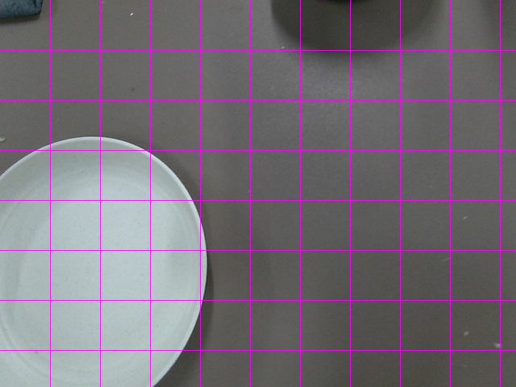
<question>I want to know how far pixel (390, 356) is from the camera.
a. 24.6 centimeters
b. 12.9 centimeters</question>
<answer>a.</answer>
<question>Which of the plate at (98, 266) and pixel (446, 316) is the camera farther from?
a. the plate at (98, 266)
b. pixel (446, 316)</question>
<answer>a.</answer>
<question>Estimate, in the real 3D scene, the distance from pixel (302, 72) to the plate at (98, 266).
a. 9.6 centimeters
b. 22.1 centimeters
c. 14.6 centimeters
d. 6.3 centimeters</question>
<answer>b.</answer>
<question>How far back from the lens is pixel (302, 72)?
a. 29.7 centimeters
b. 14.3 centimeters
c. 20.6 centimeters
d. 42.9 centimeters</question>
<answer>a.</answer>
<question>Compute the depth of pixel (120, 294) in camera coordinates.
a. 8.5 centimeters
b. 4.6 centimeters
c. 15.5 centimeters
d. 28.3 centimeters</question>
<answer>d.</answer>
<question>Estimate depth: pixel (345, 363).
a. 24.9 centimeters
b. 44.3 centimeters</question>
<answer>a.</answer>
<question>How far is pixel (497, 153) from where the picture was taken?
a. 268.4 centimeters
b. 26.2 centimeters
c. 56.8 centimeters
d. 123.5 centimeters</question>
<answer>b.</answer>
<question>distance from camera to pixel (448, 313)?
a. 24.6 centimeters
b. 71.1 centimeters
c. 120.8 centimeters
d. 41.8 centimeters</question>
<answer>a.</answer>
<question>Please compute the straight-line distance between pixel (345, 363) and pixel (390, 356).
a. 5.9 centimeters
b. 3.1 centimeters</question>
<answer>b.</answer>
